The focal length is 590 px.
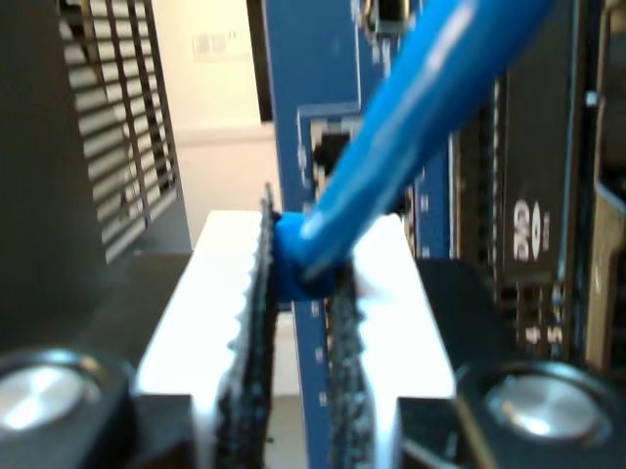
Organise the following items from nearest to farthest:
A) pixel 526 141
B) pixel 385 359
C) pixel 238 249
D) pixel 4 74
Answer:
pixel 385 359 → pixel 238 249 → pixel 526 141 → pixel 4 74

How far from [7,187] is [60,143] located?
0.060 metres

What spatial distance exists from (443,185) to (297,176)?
0.040 metres

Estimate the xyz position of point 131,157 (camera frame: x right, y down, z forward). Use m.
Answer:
(-0.157, -0.062, 0.498)

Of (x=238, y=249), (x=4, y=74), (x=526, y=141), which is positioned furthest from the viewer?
(x=4, y=74)

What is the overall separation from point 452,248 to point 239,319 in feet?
0.305

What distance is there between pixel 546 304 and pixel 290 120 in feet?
0.269

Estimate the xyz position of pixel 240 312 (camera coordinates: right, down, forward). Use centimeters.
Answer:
(-1.1, 1.1, 7.9)

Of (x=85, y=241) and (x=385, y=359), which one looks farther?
(x=85, y=241)

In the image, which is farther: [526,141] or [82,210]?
[82,210]

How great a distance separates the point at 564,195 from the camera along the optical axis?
5.75 inches

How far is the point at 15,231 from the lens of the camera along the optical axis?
13.23 inches

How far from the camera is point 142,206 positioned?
50.3 centimetres

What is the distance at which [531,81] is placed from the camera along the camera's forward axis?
140mm

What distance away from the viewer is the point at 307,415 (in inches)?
7.19

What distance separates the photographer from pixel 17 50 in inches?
13.47

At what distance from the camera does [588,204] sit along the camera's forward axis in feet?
0.477

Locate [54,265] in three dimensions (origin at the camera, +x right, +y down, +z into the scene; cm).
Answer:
(-16.3, 2.0, 36.8)

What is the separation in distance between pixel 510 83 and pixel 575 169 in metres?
0.026

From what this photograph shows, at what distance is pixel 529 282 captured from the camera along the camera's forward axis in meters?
0.153

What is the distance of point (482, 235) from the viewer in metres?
0.153

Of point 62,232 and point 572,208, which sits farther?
point 62,232

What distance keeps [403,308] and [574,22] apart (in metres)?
0.093
